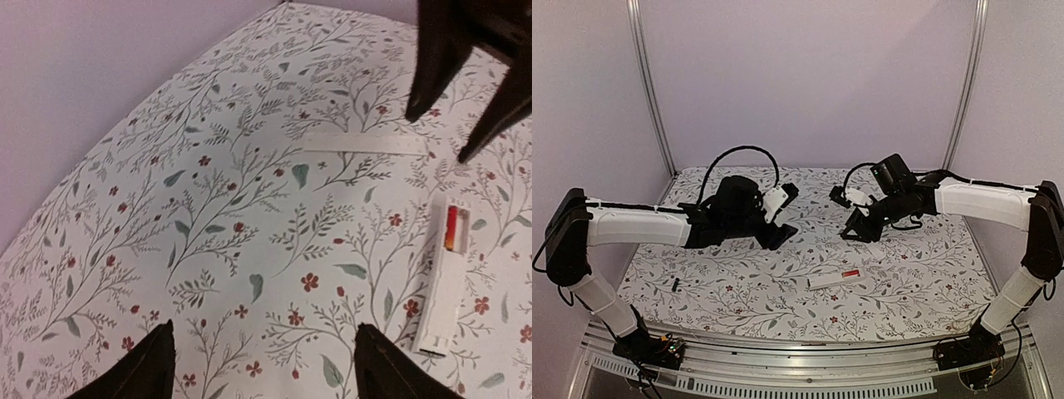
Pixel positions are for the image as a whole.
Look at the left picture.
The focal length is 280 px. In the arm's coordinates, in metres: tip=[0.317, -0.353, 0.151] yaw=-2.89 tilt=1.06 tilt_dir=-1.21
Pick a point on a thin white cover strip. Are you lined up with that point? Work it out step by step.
Thin white cover strip: at (366, 143)
Where the gripper would land, going straight down: (298, 355)
Offset right in the picture: about 0.094 m
Offset up in the picture: about 0.220 m
Picture right, in the arm's axes = (cos(yaw), sin(yaw)) = (cos(-2.89), sin(-2.89)) = (-0.969, -0.249)
Picture up, in the arm's axes = (-sin(yaw), cos(yaw)) = (0.249, -0.969)
Move = offset right * picture right + offset up * picture up = 0.094 * (-0.969, -0.249) + 0.220 * (0.249, -0.969) = (-0.036, -0.237) m
Target = tip + move = (0.317, -0.353) + (-0.036, -0.237) = (0.281, -0.590) m
Length of the move = sqrt((-0.036)^2 + (-0.237)^2) = 0.240 m
Lined up (within 0.02 m)? 0.240 >= 0.02, so no
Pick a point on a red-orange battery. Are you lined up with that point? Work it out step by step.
Red-orange battery: at (451, 228)
Where the gripper would land, going straight down: (298, 355)
Offset right in the picture: about 0.150 m
Offset up in the picture: about 0.090 m
Picture right, in the arm's axes = (cos(yaw), sin(yaw)) = (cos(-2.89), sin(-2.89)) = (-0.969, -0.249)
Picture up, in the arm's axes = (-sin(yaw), cos(yaw)) = (0.249, -0.969)
Move = offset right * picture right + offset up * picture up = 0.150 * (-0.969, -0.249) + 0.090 * (0.249, -0.969) = (-0.123, -0.125) m
Target = tip + move = (0.317, -0.353) + (-0.123, -0.125) = (0.194, -0.478) m
Length of the move = sqrt((-0.123)^2 + (-0.125)^2) = 0.175 m
Lined up (within 0.02 m)? 0.175 >= 0.02, so no
